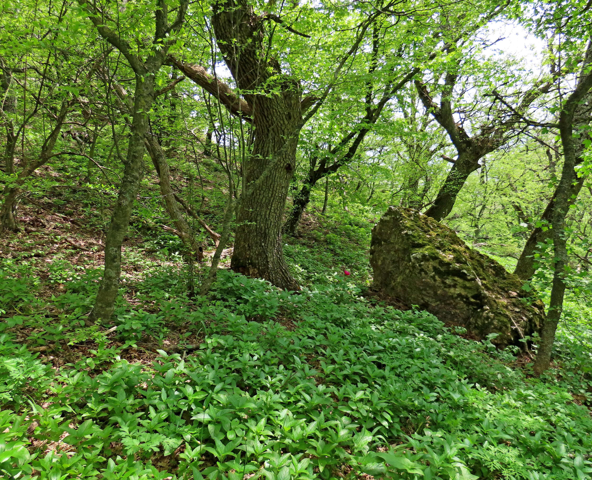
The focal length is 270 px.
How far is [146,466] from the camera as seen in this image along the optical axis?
1.52 meters

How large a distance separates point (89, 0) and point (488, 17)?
7363mm

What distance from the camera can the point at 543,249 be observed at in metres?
3.62

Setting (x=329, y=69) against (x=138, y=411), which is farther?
(x=329, y=69)

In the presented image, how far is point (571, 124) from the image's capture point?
3.79 m

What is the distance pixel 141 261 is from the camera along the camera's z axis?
5258mm

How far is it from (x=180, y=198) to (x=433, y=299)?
5472 mm

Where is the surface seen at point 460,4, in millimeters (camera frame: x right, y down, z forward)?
(3652, -5223, 6035)

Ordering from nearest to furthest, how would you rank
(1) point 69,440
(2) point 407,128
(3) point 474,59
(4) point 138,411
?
(1) point 69,440 → (4) point 138,411 → (3) point 474,59 → (2) point 407,128

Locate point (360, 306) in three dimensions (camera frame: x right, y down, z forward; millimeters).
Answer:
(1063, 1097, 4504)

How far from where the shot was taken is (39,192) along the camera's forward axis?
18.1ft

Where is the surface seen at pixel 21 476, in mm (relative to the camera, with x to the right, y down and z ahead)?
(-1440, 1236, 1424)

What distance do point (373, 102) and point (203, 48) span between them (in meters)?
5.52

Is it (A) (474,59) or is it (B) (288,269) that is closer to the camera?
(B) (288,269)

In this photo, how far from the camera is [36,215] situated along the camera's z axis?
19.4ft

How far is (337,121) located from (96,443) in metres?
7.35

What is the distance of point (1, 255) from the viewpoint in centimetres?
425

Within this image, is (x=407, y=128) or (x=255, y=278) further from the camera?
(x=407, y=128)

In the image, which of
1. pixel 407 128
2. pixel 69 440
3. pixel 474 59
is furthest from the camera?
pixel 407 128

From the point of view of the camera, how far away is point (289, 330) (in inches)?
146

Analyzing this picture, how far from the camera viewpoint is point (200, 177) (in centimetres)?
483

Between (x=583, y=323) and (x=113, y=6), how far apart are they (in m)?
9.53

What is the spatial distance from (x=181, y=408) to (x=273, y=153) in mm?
4131
